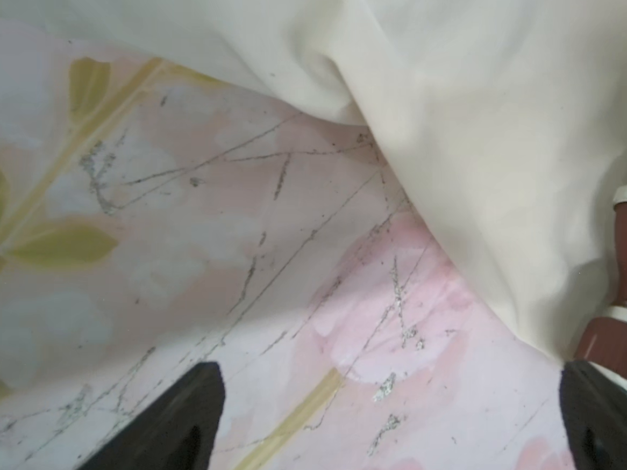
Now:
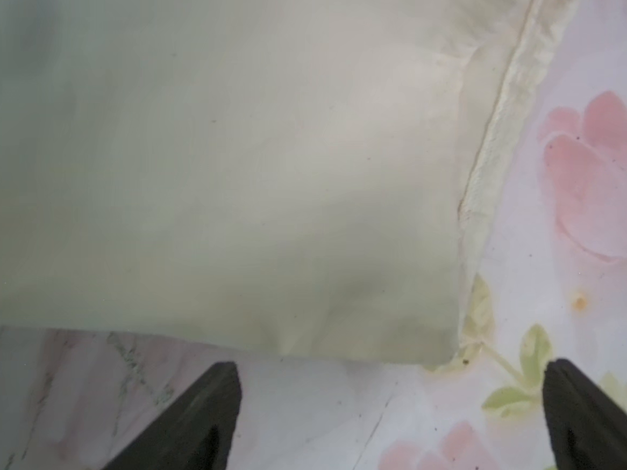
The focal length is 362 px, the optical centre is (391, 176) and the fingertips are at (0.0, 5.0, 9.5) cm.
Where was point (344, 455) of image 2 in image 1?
[504, 432]
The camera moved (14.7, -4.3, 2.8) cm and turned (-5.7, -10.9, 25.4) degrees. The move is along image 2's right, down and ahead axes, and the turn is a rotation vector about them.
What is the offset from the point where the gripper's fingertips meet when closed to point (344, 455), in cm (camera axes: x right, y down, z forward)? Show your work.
Same point in image 1: (504, 432)
Lens distortion: small
Without the rotation = (504, 432) rotated by (5.7, 10.9, -25.4) degrees = (674, 316)
Shift in x = 674 - 344 = 330 px
Pixels from centre = 674 - 391 = 283 px
Depth = (focal length · move right - pixels from centre · move ahead) / shift = (362 · 14.7 - 283 · 2.8) / 330 = (5321.4 - 792.4) / 330 = 4529 / 330 = 13.7 cm
Right of the camera ≈ -1.8 cm
Down from the camera ≈ 9.9 cm
Offset = (right, down, depth) - fingertips = (-1.8, 9.9, 13.7) - (0.0, 5.0, 9.5) = (-1.8, 4.9, 4.2) cm
Would closing now pinch that exact spot? no
